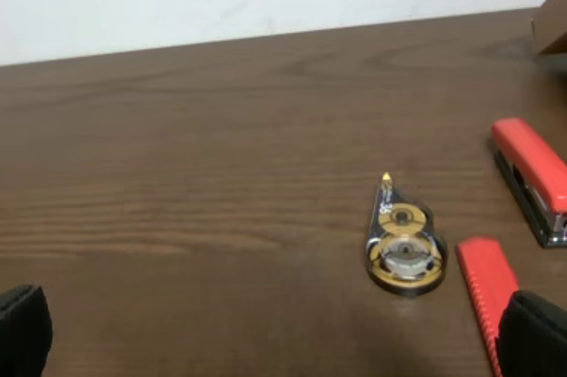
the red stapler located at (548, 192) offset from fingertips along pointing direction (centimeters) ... 15.9
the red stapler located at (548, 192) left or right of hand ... right
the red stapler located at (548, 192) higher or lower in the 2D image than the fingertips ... higher
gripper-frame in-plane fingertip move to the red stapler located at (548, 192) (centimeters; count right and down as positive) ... (15.5, 7.1)
